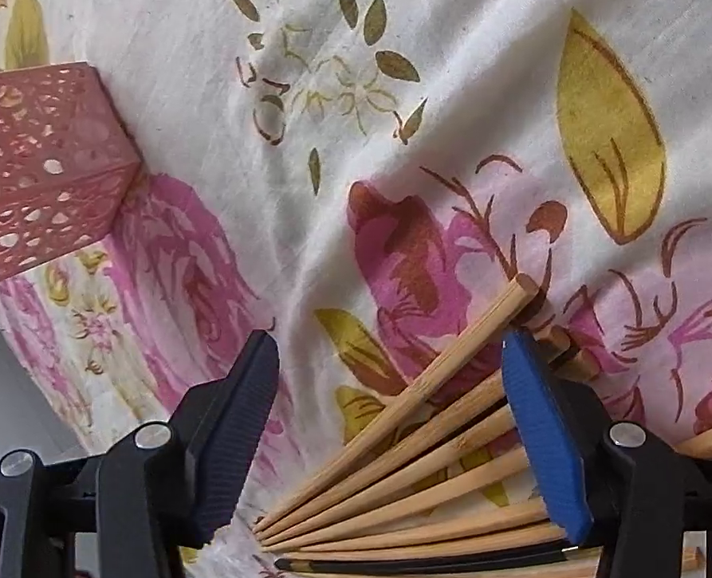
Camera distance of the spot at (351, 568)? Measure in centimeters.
22.5 cm.
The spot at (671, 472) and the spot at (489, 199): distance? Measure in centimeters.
8.0 cm.
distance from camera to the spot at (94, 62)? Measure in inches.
7.8 in.
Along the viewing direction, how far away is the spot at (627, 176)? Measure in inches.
3.9 in.
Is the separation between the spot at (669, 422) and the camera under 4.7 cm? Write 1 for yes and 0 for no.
0
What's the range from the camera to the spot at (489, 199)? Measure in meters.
0.120 m.
